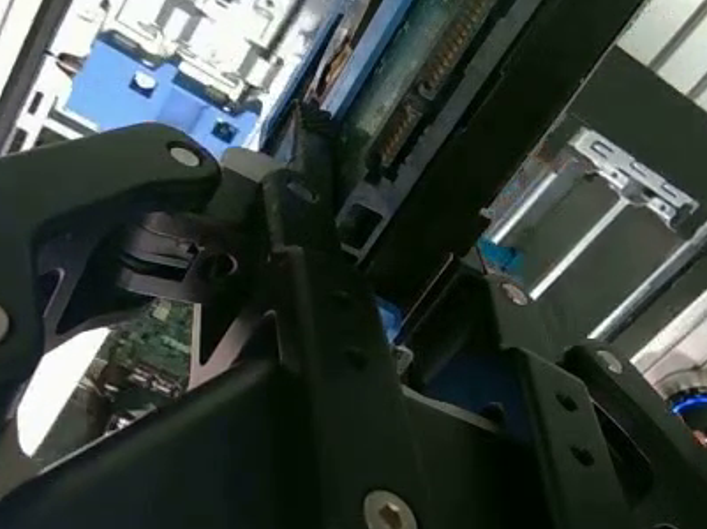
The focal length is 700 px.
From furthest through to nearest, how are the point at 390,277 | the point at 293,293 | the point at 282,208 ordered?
the point at 390,277, the point at 282,208, the point at 293,293

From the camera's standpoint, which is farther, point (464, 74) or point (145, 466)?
point (464, 74)

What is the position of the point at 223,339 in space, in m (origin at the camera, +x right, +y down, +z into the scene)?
(-0.020, 0.011, 0.106)

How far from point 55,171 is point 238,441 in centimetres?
4.4

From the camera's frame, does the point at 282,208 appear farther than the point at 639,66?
No

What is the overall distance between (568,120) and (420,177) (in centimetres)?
23.4

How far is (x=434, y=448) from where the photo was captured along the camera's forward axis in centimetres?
8.6

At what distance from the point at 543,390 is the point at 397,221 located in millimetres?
44

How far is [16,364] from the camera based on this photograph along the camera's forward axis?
0.212 ft

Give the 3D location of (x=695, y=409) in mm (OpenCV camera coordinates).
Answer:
(302, 128, 638)

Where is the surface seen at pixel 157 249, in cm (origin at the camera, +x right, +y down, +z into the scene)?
(-3.0, -0.2, 10.6)

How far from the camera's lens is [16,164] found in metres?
0.087

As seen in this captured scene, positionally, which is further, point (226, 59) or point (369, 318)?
point (226, 59)

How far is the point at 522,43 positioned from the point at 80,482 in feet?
0.296

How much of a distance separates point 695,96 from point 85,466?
0.546m

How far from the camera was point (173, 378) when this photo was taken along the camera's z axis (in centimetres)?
58.0

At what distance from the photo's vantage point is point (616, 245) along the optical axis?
439 millimetres

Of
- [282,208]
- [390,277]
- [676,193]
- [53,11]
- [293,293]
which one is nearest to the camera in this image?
[293,293]

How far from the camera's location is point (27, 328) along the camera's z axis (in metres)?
0.068

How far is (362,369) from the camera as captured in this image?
0.082 m

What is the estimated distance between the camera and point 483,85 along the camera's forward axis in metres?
0.117

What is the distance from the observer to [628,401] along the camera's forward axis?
113 mm

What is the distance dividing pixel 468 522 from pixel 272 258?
1.72 inches
